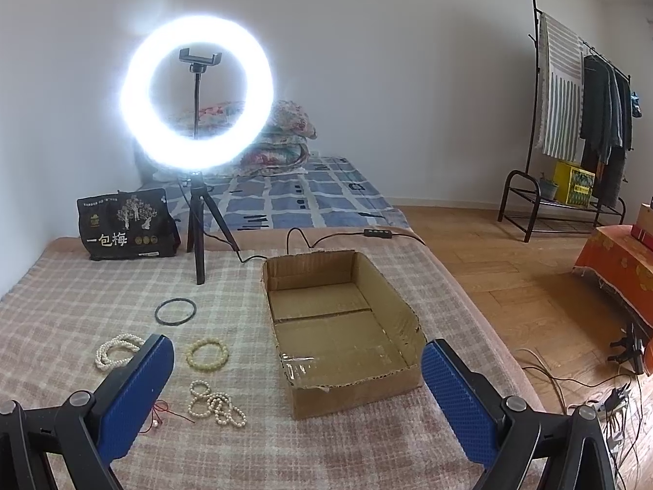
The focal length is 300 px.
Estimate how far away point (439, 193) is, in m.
1.843
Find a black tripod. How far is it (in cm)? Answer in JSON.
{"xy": [199, 193], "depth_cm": 53.3}
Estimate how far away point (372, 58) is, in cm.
144.0
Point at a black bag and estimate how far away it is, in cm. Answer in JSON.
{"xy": [120, 225], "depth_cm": 57.6}
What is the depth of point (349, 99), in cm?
156.0
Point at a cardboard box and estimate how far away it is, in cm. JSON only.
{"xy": [350, 342], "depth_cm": 39.4}
